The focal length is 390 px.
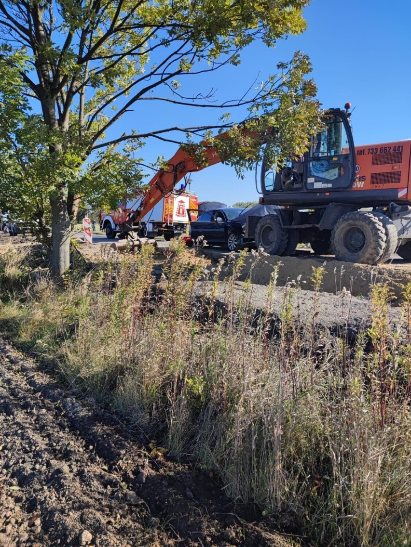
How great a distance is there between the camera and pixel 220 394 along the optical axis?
2.96m

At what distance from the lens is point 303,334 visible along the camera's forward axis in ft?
12.6

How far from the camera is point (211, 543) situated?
2021mm

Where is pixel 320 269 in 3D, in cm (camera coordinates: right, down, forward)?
(89, -3, 304)

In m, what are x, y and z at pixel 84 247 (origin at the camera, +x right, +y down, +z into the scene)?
(-4.12, -0.90, 13.41)

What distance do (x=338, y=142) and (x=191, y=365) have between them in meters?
8.30

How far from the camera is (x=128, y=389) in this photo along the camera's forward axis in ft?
10.9

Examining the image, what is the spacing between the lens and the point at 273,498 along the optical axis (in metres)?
2.26

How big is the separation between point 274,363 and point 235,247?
11939mm

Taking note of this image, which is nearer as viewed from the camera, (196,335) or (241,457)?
(241,457)

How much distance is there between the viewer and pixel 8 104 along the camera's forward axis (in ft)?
17.2

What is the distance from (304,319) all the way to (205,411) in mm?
2468

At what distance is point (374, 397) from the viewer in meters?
2.73

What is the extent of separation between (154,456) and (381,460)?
57.5 inches

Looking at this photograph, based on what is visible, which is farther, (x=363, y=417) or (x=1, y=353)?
(x=1, y=353)

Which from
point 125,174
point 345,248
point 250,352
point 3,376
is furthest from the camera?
point 345,248

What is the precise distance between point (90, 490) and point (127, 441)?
0.52 meters

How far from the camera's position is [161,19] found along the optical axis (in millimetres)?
6438

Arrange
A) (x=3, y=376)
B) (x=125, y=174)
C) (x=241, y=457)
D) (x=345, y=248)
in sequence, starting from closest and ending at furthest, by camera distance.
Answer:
1. (x=241, y=457)
2. (x=3, y=376)
3. (x=125, y=174)
4. (x=345, y=248)

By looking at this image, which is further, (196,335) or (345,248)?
(345,248)

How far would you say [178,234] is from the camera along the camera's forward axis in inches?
893

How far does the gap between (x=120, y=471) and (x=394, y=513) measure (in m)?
1.62

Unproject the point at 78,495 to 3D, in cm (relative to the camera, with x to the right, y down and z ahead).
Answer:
(-74, 129, 229)
